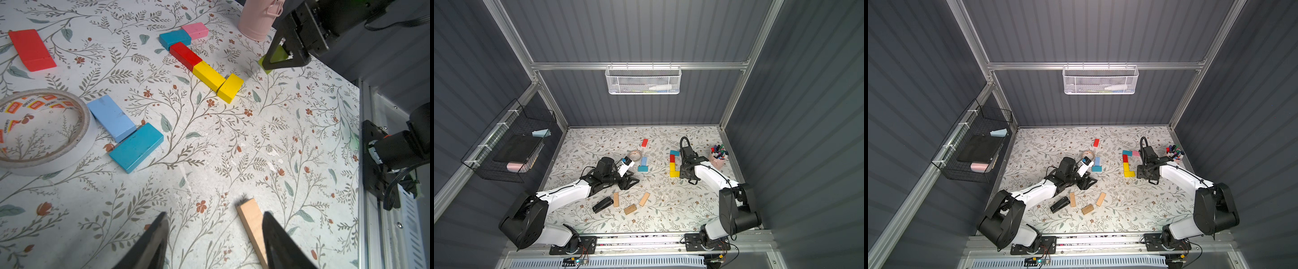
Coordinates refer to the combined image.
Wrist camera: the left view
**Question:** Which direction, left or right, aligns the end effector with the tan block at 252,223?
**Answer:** Right.

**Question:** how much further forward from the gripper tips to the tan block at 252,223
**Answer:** 2.3 inches.

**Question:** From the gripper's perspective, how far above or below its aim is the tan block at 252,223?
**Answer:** Down 3.5 inches.

